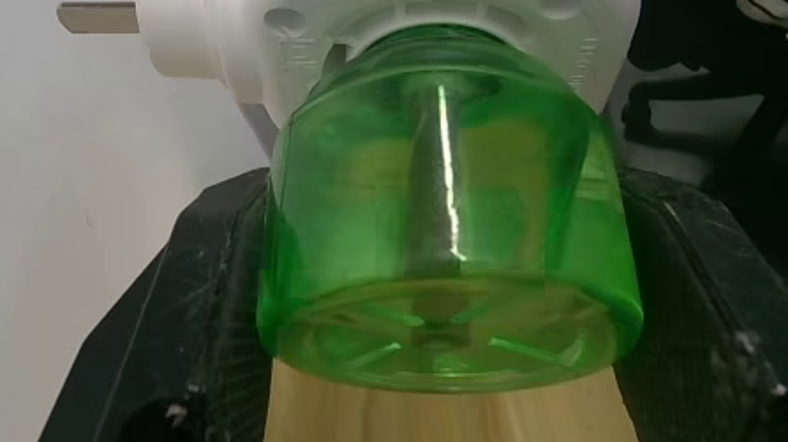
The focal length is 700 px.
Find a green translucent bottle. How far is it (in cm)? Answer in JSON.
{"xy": [448, 243], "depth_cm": 6.4}
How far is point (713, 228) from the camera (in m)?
0.070
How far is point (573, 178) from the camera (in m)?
0.071
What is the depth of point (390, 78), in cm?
7.3
